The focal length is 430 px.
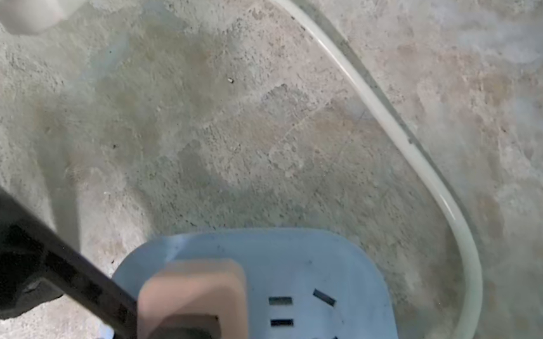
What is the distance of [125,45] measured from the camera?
0.593 ft

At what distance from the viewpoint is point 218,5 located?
18.8cm

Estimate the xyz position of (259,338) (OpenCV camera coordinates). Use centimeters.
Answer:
(-0.5, 4.9, 14.3)

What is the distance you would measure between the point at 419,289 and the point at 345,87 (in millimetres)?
78

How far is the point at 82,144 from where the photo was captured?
173 mm

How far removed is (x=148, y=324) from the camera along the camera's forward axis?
95 mm

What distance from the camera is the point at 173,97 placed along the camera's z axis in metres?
0.18

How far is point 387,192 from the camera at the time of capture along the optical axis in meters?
0.18

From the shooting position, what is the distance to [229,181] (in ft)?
0.58

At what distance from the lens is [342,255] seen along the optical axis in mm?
150

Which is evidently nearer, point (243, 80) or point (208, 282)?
point (208, 282)

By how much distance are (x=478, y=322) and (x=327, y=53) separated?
0.361 ft

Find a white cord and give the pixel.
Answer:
[366, 90]

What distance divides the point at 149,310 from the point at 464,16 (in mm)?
178

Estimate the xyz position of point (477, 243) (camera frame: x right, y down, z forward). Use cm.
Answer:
(7.7, 2.5, 18.5)

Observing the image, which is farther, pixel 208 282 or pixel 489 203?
pixel 489 203

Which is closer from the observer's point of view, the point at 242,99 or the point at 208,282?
the point at 208,282

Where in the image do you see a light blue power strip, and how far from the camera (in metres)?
(353, 275), 0.149 metres

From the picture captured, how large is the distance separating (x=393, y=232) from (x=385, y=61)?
67 millimetres
